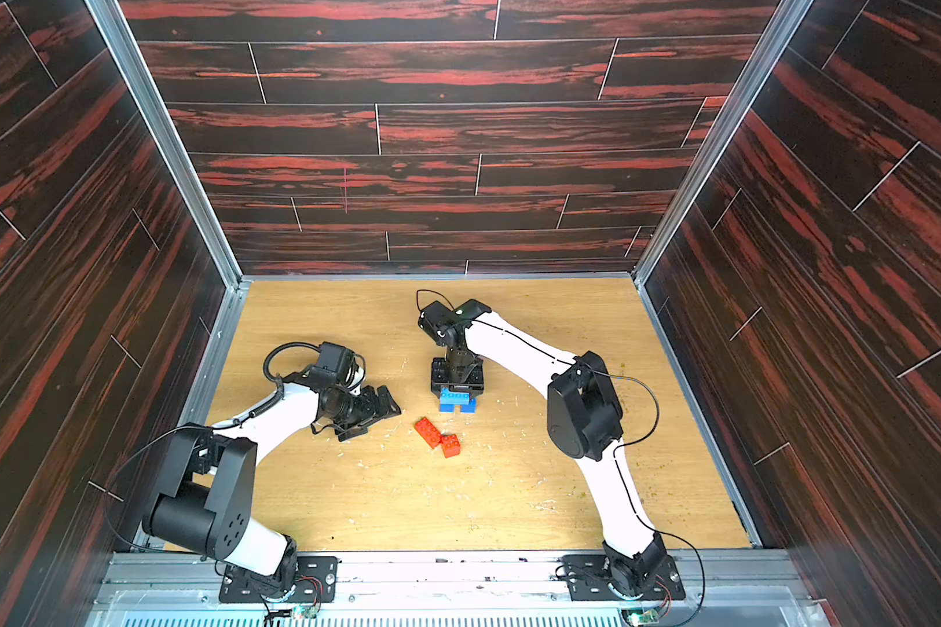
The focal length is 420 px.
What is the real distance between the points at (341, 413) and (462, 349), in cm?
24.9
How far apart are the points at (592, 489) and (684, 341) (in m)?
0.630
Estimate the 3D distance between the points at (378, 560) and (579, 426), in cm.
47.2
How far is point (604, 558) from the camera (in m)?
0.769
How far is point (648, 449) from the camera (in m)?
0.905
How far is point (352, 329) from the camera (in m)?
1.111
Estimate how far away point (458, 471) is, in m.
0.881
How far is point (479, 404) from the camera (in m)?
0.975
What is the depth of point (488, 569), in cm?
78.2
